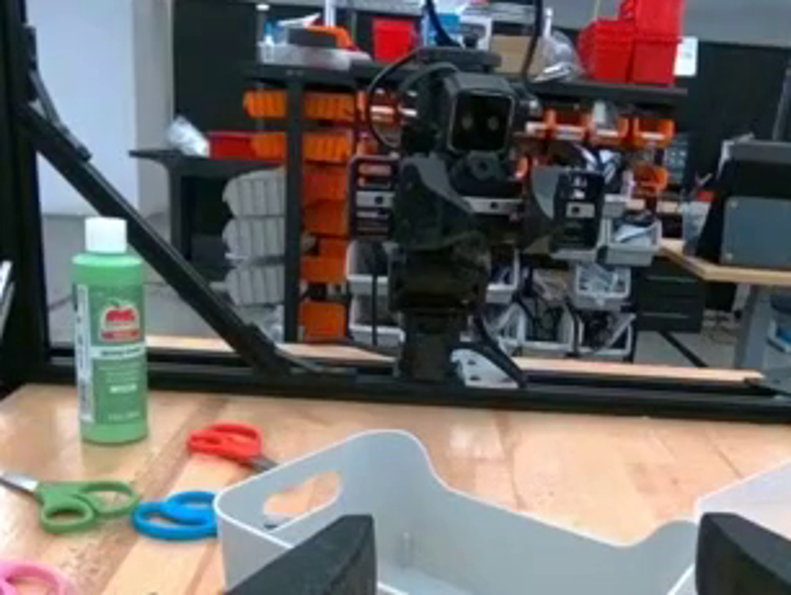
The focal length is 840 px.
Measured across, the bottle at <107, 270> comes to 44 mm.
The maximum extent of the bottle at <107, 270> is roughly 162 mm.
